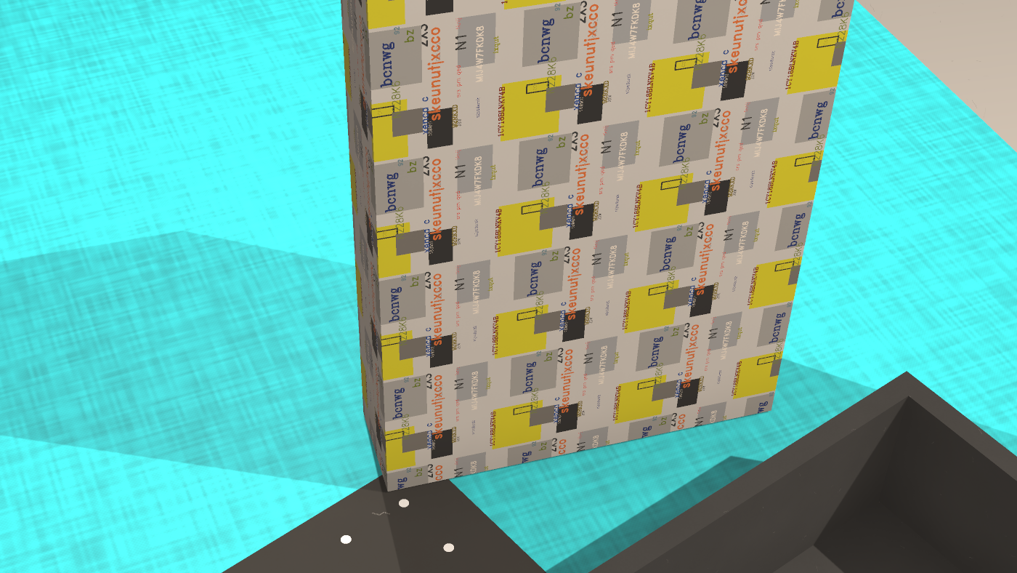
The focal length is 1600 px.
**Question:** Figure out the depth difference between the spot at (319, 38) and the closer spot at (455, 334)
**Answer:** around 32.8cm

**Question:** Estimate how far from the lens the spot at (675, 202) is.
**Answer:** around 67.7cm

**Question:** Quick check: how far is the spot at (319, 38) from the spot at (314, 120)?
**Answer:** around 8.6cm

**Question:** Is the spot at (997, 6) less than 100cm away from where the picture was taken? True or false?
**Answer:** false

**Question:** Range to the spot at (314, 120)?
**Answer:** around 95.7cm

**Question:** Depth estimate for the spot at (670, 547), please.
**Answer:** around 63.8cm

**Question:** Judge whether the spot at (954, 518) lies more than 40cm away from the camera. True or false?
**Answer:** true

